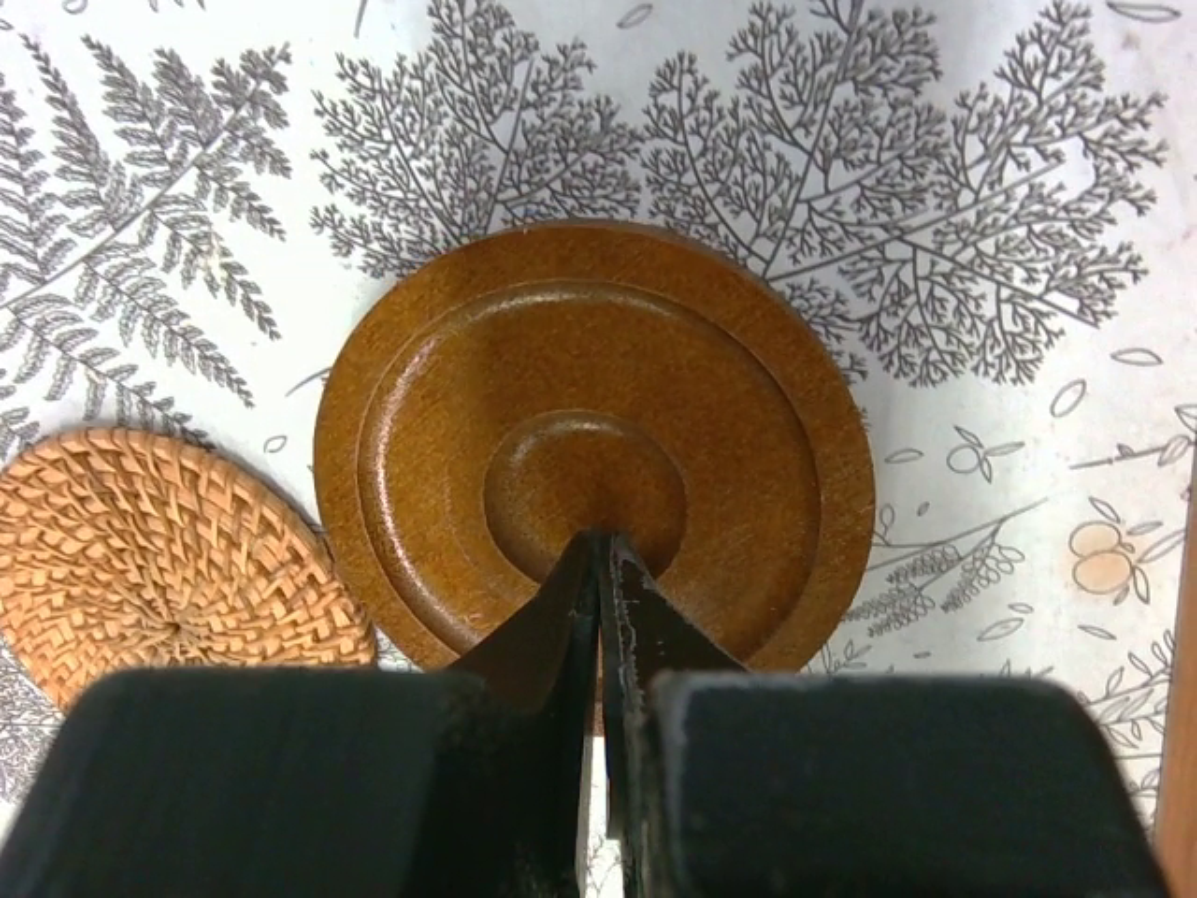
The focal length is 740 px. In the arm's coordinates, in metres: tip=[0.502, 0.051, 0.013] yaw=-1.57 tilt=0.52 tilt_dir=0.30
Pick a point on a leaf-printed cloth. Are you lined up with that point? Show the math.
Leaf-printed cloth: pixel (954, 178)
Where the gripper would land: (607, 532)
Error right in the image ≈ 0.058 m
Error up in the image ≈ 0.071 m
Image right, in the arm's axes = (cos(yaw), sin(yaw)) = (cos(-1.57), sin(-1.57)) = (0.001, -1.000)
Image up, in the arm's axes = (-sin(yaw), cos(yaw)) = (1.000, 0.001)
Move = error right * image right + error up * image up = 0.058 * (0.001, -1.000) + 0.071 * (1.000, 0.001) = (0.071, -0.058) m
New position = tip + move = (0.502, 0.051) + (0.071, -0.058) = (0.573, -0.007) m
Length of the move = sqrt(0.071^2 + (-0.058)^2) = 0.092 m
Lined up (within 0.02 m)? 0.092 >= 0.02, so no
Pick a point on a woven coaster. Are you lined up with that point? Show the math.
Woven coaster: pixel (146, 552)
Where the gripper would land: (607, 532)
Error right in the image ≈ -0.111 m
Error up in the image ≈ -0.012 m
Image right, in the arm's axes = (cos(yaw), sin(yaw)) = (cos(-1.57), sin(-1.57)) = (0.001, -1.000)
Image up, in the arm's axes = (-sin(yaw), cos(yaw)) = (1.000, 0.001)
Move = error right * image right + error up * image up = -0.111 * (0.001, -1.000) + (-0.012) * (1.000, 0.001) = (-0.012, 0.111) m
New position = tip + move = (0.502, 0.051) + (-0.012, 0.111) = (0.490, 0.162) m
Length of the move = sqrt((-0.012)^2 + 0.111^2) = 0.112 m
Lined up (within 0.02 m)? 0.112 >= 0.02, so no
